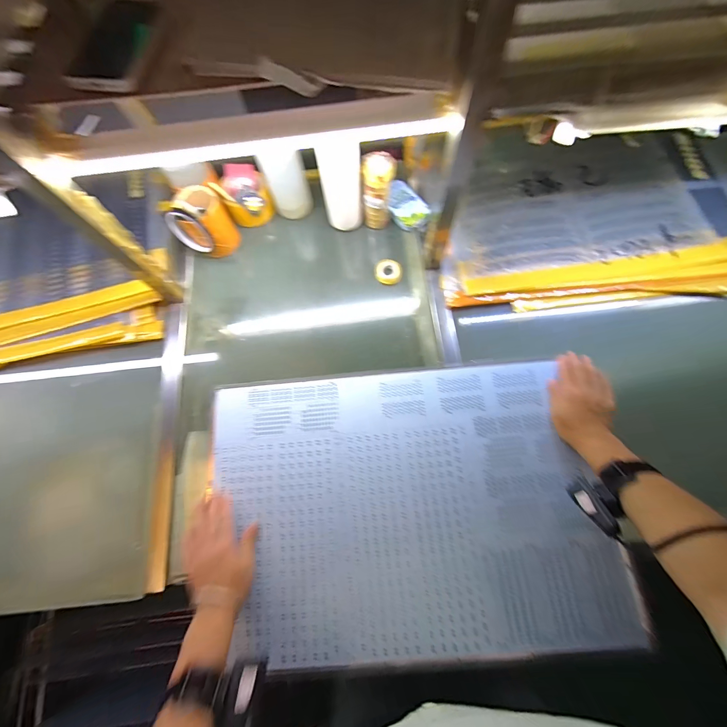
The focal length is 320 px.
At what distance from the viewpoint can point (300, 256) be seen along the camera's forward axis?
73.3 centimetres

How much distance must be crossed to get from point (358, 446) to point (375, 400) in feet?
0.27

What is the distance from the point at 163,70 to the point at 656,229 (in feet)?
2.73

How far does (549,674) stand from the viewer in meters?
0.50

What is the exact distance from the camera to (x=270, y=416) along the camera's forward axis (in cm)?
55.9

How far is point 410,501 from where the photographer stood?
0.51 m

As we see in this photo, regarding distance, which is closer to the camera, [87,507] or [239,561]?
[239,561]

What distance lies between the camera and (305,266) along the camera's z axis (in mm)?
734

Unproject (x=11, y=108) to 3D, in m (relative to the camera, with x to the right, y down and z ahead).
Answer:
(-0.397, -0.287, 0.361)

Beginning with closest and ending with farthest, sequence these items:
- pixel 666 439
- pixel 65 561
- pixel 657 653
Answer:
pixel 657 653
pixel 666 439
pixel 65 561

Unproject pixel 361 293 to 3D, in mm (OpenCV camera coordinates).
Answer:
(-4, -143, 652)

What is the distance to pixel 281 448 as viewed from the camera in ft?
1.77

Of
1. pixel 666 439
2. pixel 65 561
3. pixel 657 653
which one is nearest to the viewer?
pixel 657 653

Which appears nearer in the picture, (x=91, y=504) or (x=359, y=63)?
(x=359, y=63)

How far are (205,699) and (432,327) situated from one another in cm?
57.8

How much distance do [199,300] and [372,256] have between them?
0.38 meters

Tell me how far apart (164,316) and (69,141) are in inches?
11.00

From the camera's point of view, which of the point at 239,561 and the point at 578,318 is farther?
the point at 578,318

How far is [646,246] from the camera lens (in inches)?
24.24

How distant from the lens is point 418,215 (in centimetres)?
64.1

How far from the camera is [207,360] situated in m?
0.59

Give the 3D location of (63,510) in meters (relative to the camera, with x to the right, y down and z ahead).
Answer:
(-0.583, 0.285, 0.622)

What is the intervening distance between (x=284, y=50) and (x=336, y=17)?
81 mm
